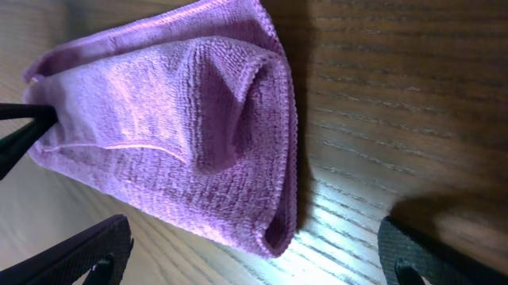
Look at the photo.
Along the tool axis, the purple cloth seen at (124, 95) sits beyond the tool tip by 79 millimeters.
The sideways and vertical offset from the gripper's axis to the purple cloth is 77 millimeters to the left and 32 millimeters up.
